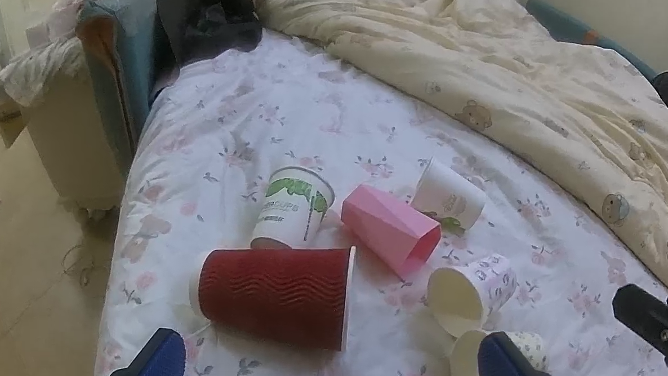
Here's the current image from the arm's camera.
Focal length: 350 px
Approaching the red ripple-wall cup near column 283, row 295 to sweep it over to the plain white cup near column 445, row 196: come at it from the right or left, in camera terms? Left.
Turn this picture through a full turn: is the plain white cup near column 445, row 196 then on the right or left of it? Right.
